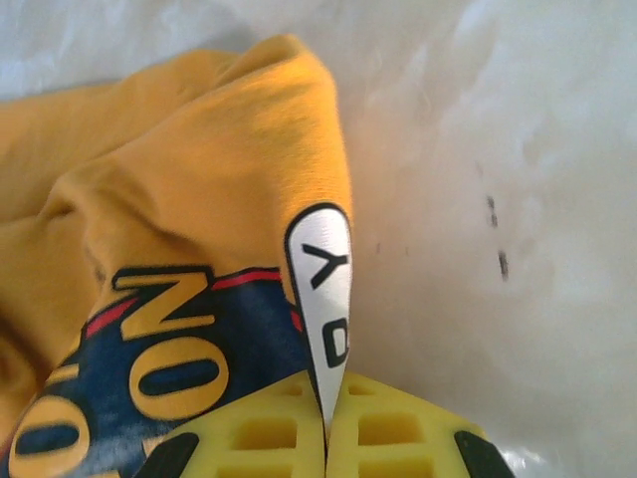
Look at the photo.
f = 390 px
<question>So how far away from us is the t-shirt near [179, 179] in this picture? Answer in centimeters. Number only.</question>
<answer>11.2</answer>
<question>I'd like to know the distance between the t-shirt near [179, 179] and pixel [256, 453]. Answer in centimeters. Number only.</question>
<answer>7.9</answer>
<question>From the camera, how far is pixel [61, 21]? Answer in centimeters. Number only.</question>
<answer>17.5</answer>
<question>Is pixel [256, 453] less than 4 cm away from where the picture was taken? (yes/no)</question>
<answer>No.</answer>
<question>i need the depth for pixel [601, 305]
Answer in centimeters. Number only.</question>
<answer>9.0</answer>
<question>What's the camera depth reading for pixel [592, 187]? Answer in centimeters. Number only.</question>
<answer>9.0</answer>
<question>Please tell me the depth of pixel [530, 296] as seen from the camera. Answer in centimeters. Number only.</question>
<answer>9.7</answer>
